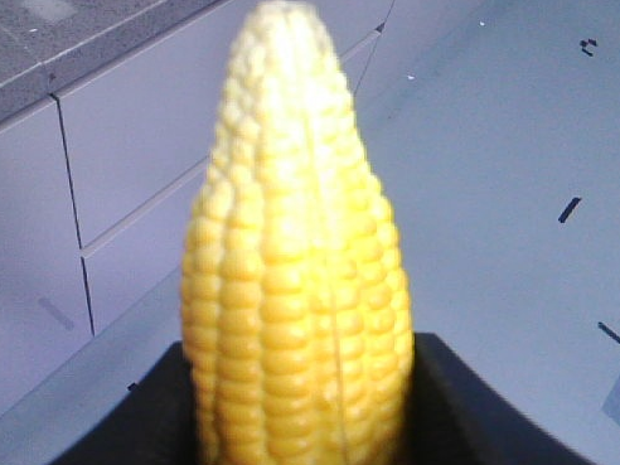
measured depth of the spot at pixel column 565, row 24 (cm):
225
the spot at pixel column 188, row 396 camera distance (cm):
10
the spot at pixel column 139, row 289 camera range (cm):
112
camera-to-spot at pixel column 236, row 286 distance (cm):
10
the spot at pixel column 193, row 246/the spot at pixel column 139, row 464 closer to camera:
spot at pixel column 139, row 464
the spot at pixel column 470, row 413 range from camera (cm):
9
